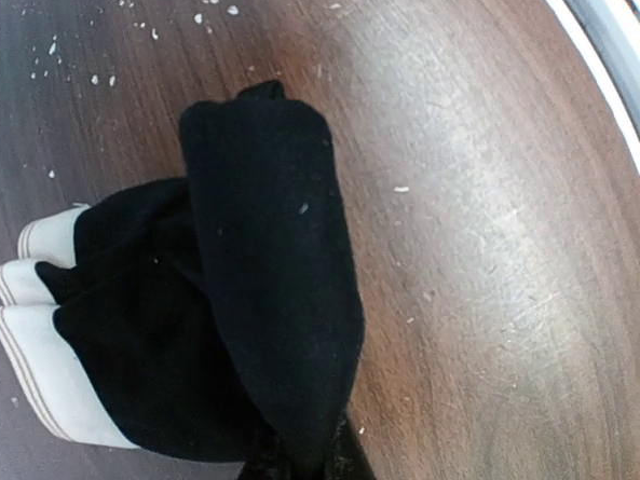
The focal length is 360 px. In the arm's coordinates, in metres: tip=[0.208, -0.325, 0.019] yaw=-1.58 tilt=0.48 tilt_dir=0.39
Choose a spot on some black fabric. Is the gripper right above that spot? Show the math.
Black fabric: pixel (185, 382)
Spot straight below the gripper: (315, 402)
Gap right in the picture ≈ -0.031 m
Gap up in the picture ≈ 0.013 m
Picture right, in the arm's axes = (cos(yaw), sin(yaw)) = (cos(-1.58), sin(-1.58)) = (-0.009, -1.000)
Picture up, in the arm's axes = (-sin(yaw), cos(yaw)) = (1.000, -0.009)
Move = gap right × picture right + gap up × picture up = -0.031 × (-0.009, -1.000) + 0.013 × (1.000, -0.009) = (0.013, 0.031) m
Goal = tip + move = (0.208, -0.325) + (0.013, 0.031) = (0.221, -0.294) m
Distance to move = √(0.013² + 0.031²) = 0.034 m
Lined up (within 0.02 m)? 0.034 ≥ 0.02, so no
